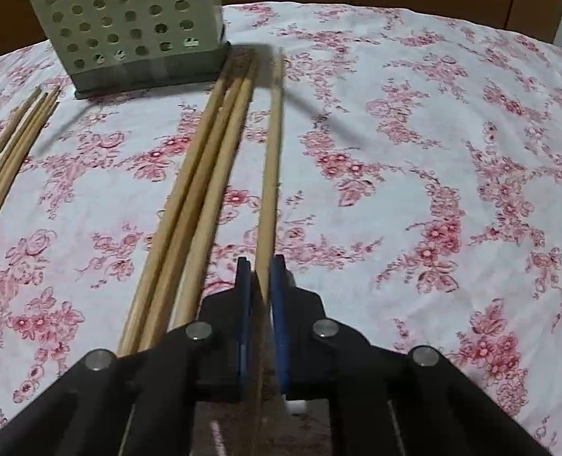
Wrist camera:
Distance from camera to the spot at (81,234) minus distance to the spot at (489,382): what is it? [cm] No need to be exact.

Close to 4 cm.

Is it the spot at (497,203) or the spot at (161,96) that's closer to the camera?

That's the spot at (497,203).

Work out whether the spot at (169,220) or the spot at (54,74) is the more distant one.

The farther one is the spot at (54,74).

